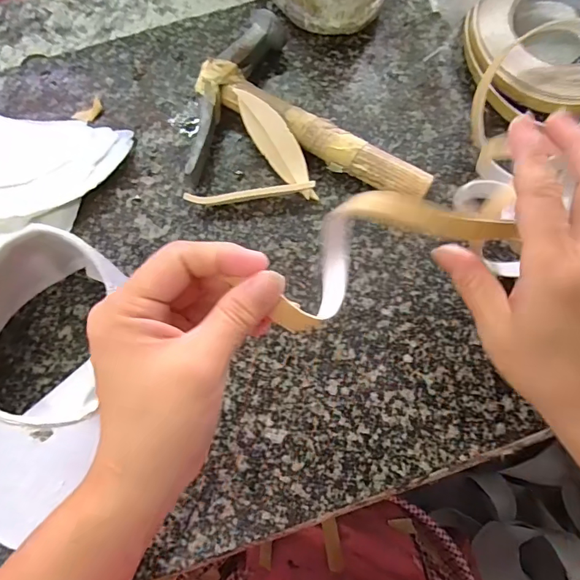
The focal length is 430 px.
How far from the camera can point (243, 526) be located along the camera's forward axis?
0.839 feet

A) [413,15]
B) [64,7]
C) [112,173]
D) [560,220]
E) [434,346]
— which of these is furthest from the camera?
[64,7]

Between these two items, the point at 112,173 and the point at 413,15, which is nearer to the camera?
the point at 112,173

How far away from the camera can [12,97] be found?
33.6 cm

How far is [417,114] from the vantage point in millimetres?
328

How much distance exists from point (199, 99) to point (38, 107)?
0.13 meters

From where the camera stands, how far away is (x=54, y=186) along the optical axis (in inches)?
11.65

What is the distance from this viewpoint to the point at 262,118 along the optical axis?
0.992 ft

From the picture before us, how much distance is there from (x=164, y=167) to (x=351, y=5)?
0.600ft

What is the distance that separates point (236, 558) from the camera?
13.88 inches

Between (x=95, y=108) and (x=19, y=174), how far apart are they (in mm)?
78

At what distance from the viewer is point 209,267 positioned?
18.3 cm

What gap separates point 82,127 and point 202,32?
0.12 meters

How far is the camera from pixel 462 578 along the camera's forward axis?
0.41 metres

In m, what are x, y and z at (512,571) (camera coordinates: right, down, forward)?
(0.321, 0.405, 0.623)

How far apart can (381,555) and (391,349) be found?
190 millimetres

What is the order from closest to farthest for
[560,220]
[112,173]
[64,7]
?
[560,220] → [112,173] → [64,7]

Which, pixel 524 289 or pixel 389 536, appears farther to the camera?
pixel 389 536

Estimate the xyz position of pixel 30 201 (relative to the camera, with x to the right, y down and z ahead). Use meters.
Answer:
(-0.174, -0.059, 0.290)

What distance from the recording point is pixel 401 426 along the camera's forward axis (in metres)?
0.27

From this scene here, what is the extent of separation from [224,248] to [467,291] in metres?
0.12

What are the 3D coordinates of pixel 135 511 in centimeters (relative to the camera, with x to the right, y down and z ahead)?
(-5.9, 8.5, 16.6)

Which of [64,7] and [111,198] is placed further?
[64,7]
